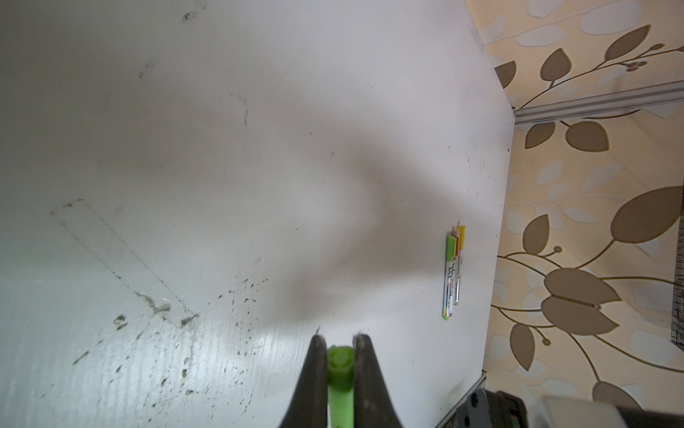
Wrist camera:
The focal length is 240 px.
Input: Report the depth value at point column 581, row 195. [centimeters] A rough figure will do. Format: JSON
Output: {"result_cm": 61}
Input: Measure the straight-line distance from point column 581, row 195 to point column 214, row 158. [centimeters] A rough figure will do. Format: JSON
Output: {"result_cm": 83}
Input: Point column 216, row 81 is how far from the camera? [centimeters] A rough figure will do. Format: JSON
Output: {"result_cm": 15}
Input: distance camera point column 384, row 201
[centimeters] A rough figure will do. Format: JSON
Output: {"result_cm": 28}
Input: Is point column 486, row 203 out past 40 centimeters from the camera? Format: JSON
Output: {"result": true}
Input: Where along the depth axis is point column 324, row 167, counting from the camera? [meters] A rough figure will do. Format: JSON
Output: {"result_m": 0.21}
